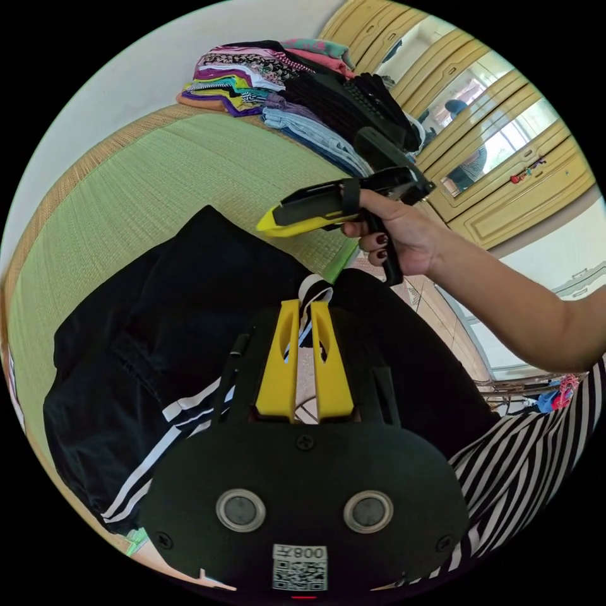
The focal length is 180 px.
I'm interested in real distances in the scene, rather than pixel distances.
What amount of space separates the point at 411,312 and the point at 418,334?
0.143ft

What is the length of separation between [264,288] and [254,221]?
0.16 metres

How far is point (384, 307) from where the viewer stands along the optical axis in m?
0.28

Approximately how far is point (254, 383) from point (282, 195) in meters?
0.41

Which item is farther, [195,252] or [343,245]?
[343,245]

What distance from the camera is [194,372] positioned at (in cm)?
20.1

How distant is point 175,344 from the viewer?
0.20 meters

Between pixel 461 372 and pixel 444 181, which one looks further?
pixel 444 181

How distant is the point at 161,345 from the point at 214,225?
0.653ft

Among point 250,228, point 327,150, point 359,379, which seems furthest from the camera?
point 327,150

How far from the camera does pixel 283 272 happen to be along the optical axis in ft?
0.86

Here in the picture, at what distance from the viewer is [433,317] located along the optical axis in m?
1.63

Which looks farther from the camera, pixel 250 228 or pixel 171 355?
pixel 250 228

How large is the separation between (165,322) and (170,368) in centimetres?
6.3

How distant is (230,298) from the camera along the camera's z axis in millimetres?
232

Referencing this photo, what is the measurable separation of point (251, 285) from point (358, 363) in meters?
0.20

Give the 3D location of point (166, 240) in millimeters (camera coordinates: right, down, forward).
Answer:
(-256, -125, 251)

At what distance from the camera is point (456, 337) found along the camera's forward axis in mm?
1773

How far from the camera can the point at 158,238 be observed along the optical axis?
0.798ft

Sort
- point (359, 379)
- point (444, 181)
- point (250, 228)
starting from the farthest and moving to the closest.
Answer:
1. point (444, 181)
2. point (250, 228)
3. point (359, 379)

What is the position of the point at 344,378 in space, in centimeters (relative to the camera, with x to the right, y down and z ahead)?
(1.7, 3.0, 7.3)

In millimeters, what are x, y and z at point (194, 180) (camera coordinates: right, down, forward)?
(-258, -296, 294)

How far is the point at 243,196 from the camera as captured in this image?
1.060ft
